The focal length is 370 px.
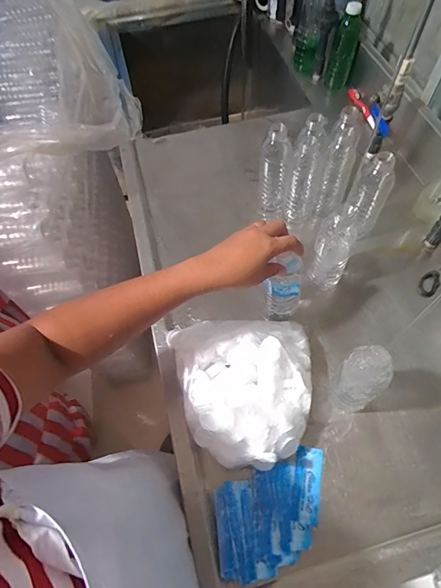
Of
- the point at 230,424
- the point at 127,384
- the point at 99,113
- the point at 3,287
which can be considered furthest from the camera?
the point at 127,384

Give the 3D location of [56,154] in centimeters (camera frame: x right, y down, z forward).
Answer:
(-28.9, -24.4, 64.8)

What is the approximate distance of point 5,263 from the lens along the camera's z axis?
0.78 metres

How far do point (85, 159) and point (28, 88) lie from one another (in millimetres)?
205

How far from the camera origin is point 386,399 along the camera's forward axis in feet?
1.80

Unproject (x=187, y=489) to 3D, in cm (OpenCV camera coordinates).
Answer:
(-4.5, 26.7, 50.3)

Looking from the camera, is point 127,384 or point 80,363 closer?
point 80,363

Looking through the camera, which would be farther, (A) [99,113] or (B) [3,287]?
(B) [3,287]

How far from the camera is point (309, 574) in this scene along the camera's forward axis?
0.45 m

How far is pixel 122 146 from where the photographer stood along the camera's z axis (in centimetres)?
83.1

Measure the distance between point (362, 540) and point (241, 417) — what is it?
0.22m

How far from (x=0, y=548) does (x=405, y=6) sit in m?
1.25

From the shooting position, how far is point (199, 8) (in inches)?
49.82

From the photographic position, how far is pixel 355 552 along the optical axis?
46.4 centimetres

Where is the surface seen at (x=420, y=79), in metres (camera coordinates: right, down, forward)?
(0.498, -0.535, 0.920)

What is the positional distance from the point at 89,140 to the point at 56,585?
664mm

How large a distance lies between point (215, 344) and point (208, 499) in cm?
20.7

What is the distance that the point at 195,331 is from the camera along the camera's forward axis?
0.57m

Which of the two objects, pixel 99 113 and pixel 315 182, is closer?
pixel 315 182

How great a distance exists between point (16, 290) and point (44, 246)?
7.41 inches

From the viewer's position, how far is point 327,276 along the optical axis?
61.7cm

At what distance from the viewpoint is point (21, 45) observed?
0.92m

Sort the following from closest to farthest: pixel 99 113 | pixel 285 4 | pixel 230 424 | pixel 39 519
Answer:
pixel 39 519 → pixel 230 424 → pixel 99 113 → pixel 285 4
